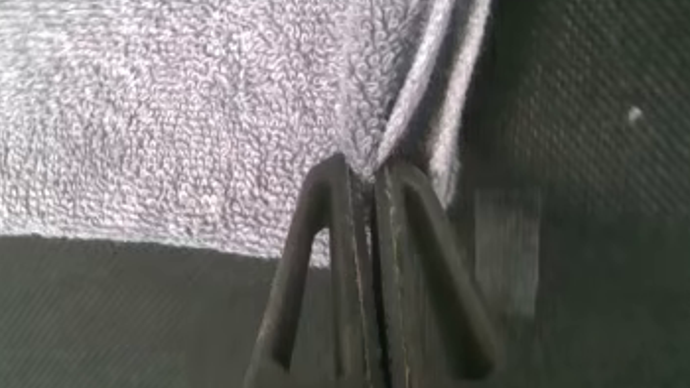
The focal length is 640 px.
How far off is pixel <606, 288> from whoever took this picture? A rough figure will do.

14 centimetres.

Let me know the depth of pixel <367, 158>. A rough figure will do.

13 centimetres.

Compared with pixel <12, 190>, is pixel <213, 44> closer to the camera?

Yes.

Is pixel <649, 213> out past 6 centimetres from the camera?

Yes.

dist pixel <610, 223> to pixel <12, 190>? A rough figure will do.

14 centimetres.

